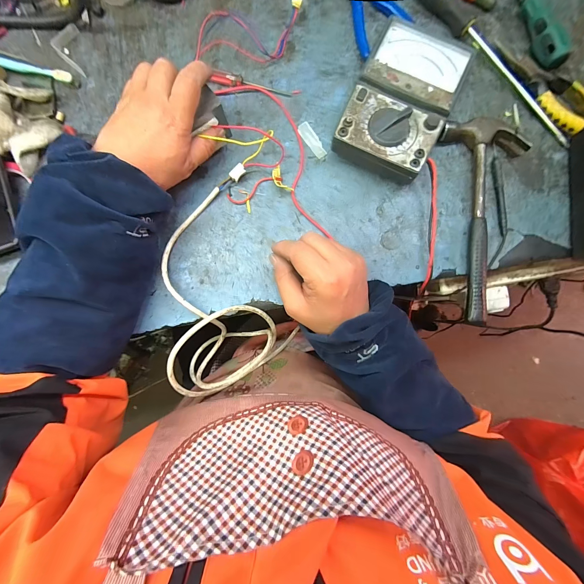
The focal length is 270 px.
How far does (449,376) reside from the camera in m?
1.168

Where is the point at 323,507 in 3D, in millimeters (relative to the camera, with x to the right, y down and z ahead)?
(19, 126, 158)

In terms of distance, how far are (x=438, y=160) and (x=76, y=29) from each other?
1.700 feet

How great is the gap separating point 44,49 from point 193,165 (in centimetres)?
30.4

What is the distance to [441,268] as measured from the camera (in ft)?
1.094

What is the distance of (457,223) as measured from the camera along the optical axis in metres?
0.339

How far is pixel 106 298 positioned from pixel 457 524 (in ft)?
1.127

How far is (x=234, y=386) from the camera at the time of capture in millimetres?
351

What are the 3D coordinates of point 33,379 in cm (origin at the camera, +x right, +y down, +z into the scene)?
(-23.4, 7.9, 24.4)

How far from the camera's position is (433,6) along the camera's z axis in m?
0.360

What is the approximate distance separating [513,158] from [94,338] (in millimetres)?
531

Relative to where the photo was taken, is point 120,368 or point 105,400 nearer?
point 105,400

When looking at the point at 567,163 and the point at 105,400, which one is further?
the point at 567,163

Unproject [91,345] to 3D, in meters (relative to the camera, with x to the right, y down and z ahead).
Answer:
(-0.199, 0.053, 0.267)

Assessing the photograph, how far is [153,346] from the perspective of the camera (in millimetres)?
1112

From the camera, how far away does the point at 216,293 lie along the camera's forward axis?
0.334 meters

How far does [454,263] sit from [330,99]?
266 millimetres

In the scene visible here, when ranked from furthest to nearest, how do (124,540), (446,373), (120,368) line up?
(446,373) > (120,368) > (124,540)

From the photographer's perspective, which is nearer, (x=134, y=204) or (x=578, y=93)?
(x=134, y=204)

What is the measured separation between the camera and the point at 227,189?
34.7 cm

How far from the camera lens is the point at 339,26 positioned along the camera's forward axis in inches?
14.45

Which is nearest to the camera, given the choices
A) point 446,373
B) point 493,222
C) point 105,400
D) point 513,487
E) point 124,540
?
point 124,540

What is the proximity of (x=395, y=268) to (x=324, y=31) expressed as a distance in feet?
1.112
